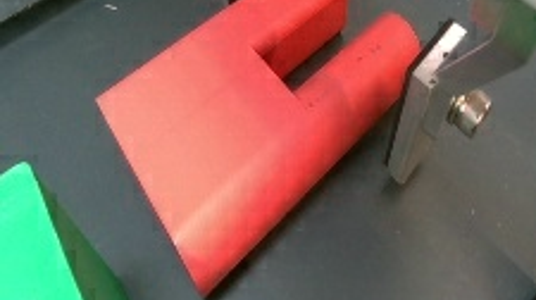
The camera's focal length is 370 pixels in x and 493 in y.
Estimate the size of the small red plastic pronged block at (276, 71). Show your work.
Physical size ≈ 9.9 cm
Edge pixels: (151, 197), (346, 2)
Size in the image = √((346 − 151)² + (197 − 2)²) = 276 px
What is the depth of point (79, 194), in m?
0.13
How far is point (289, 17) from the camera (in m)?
0.14
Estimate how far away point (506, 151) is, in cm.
14.0
